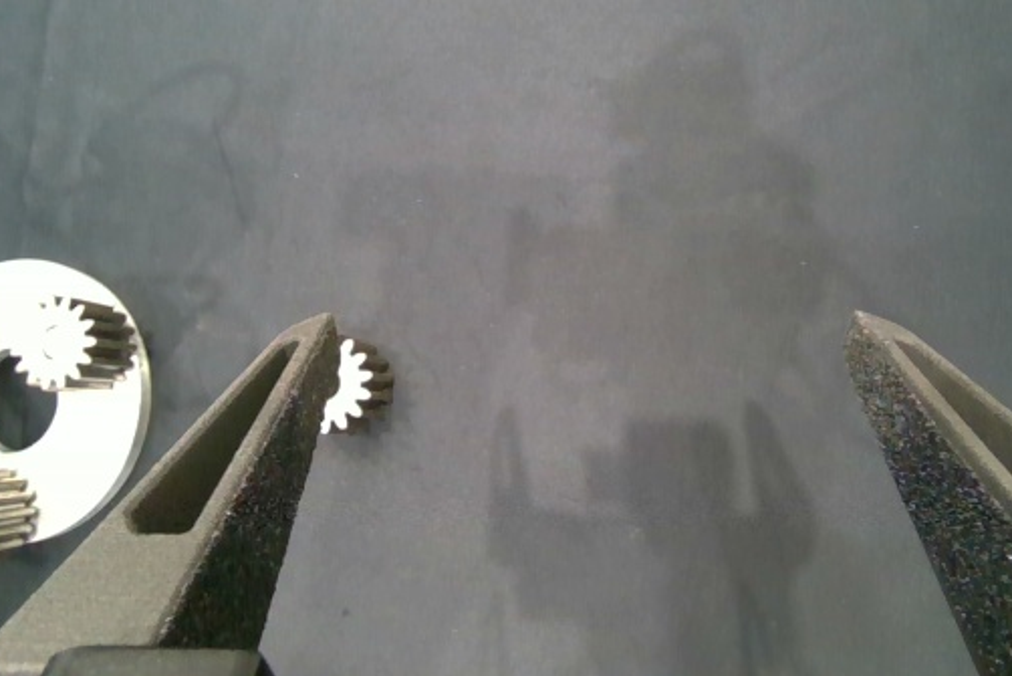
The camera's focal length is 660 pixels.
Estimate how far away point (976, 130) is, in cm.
26.2
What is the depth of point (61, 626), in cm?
6.6
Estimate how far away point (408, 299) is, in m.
0.294
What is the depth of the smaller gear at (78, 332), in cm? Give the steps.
Real span ≈ 3.9 cm
Edge pixels: (68, 388), (85, 301)
Span in the image = √((85 - 68)² + (388 - 301)²) = 89 px
Depth = focal length · real span / span in the image = 660 · 3.9 / 89 = 28.9 cm
